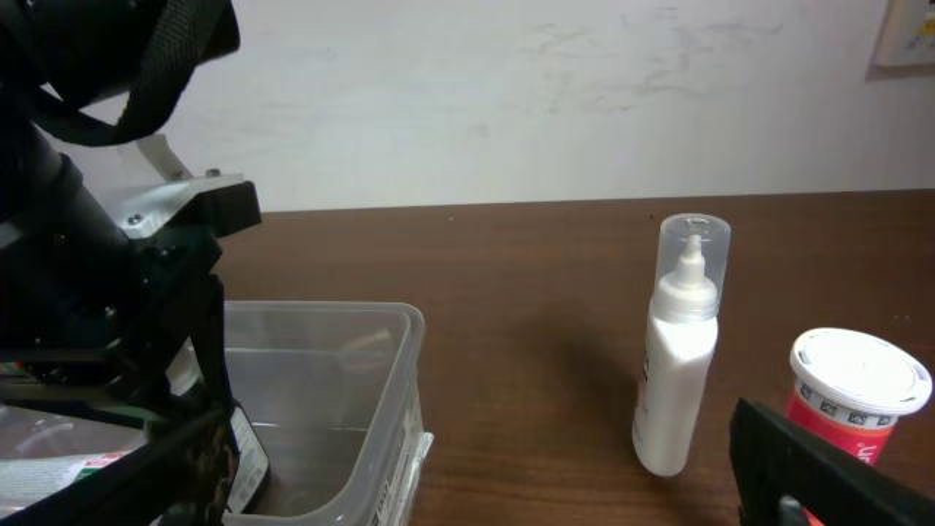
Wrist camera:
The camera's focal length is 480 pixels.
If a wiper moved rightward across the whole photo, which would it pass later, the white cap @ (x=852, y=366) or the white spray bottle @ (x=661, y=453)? the white cap
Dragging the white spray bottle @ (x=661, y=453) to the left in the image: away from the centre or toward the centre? toward the centre
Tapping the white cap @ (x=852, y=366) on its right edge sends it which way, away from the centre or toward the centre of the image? toward the centre
